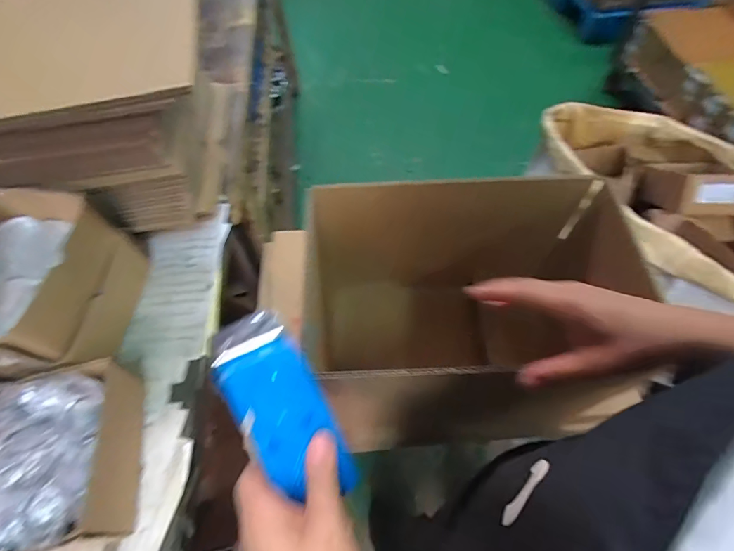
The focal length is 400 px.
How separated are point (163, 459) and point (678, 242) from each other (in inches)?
36.70

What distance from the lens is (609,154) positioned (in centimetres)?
108.6

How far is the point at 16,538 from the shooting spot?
39.1 centimetres

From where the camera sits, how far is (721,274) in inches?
28.94

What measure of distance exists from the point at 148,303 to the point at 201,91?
1.420 feet

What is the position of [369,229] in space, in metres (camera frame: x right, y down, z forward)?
(0.004, -0.074, 0.640)

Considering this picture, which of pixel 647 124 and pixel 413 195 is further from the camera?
pixel 647 124

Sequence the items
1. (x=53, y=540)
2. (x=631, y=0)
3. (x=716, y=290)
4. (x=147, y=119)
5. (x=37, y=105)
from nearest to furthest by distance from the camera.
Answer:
(x=53, y=540)
(x=147, y=119)
(x=716, y=290)
(x=37, y=105)
(x=631, y=0)

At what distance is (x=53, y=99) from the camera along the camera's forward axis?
0.863m

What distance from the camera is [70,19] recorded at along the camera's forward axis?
0.767 m

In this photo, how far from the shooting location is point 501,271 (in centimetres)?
74.0

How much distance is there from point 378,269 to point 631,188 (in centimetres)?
76.7

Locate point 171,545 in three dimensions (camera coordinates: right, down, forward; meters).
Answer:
(-0.223, 0.307, 0.454)

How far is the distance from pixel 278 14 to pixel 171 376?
176.7cm

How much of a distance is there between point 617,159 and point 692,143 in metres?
0.160

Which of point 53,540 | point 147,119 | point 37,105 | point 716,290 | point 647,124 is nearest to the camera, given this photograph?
point 53,540

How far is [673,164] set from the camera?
1.028 metres

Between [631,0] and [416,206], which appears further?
[631,0]

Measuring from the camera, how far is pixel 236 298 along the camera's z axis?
1.007 metres

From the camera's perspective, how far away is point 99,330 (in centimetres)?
53.1

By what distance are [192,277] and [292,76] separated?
1767 mm

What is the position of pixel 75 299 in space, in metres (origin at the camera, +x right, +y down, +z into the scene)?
(-0.364, 0.029, 0.498)
